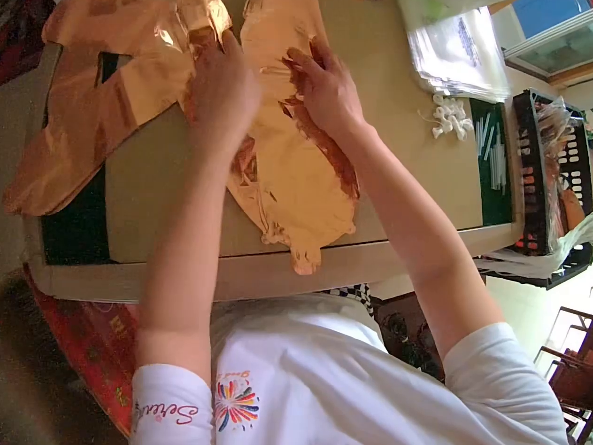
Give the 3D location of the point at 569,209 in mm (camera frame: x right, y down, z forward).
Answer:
(762, -30, 540)

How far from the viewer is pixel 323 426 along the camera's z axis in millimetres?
216

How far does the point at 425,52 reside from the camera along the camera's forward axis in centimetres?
38.6

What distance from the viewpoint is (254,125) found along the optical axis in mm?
355

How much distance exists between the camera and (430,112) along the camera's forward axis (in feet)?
1.395

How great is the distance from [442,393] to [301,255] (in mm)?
239

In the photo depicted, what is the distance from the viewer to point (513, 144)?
0.455m

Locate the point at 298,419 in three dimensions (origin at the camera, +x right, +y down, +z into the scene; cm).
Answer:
(-0.5, 18.2, 22.3)

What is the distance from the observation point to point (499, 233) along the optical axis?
1.521ft

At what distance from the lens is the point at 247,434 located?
0.191 m

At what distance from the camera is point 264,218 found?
36.5 cm

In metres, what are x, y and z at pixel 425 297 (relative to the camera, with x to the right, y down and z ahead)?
(0.142, 0.085, 0.293)

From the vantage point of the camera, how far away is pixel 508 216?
0.455 metres
